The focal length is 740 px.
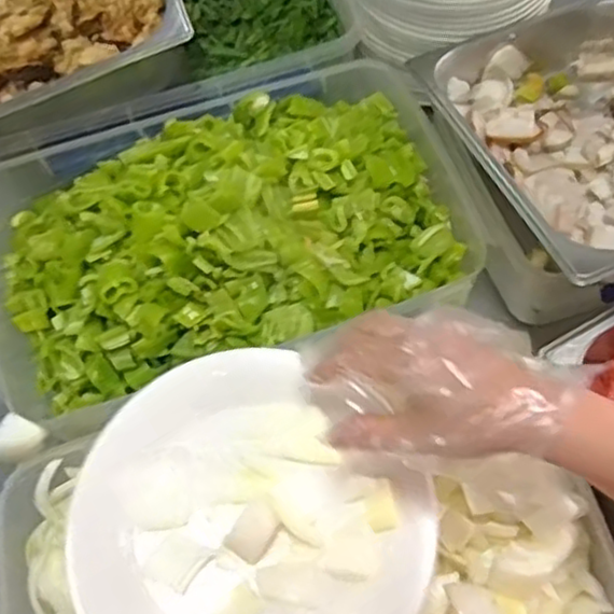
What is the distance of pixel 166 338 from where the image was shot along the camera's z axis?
0.68m

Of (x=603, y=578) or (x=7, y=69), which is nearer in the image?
(x=603, y=578)

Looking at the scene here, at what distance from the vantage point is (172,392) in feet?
1.77

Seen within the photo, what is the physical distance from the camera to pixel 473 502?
53.8 cm

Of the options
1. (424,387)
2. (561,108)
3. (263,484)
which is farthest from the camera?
(561,108)

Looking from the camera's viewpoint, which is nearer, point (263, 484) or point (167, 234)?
point (263, 484)

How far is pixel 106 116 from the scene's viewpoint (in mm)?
774

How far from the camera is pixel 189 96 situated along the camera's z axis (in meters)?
0.78

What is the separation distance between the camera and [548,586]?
531 mm

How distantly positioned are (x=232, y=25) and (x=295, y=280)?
36.0 centimetres

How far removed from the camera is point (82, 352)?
2.280ft

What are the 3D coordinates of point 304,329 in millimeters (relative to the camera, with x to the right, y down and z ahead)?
(-1, 19, 665)

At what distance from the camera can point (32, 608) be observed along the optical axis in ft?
1.95

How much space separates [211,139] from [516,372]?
0.42m

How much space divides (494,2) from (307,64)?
0.21m

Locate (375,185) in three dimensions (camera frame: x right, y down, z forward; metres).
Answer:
(0.068, -0.119, 0.721)

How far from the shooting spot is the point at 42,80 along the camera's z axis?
0.79 metres

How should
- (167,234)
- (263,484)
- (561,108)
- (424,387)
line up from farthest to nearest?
1. (561,108)
2. (167,234)
3. (263,484)
4. (424,387)

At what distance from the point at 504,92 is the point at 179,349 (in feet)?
1.39

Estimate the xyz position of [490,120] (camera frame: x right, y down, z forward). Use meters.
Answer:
(0.188, -0.190, 0.735)

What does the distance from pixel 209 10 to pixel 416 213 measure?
1.223ft

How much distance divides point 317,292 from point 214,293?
9.0 cm

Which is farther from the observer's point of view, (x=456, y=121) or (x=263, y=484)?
(x=456, y=121)
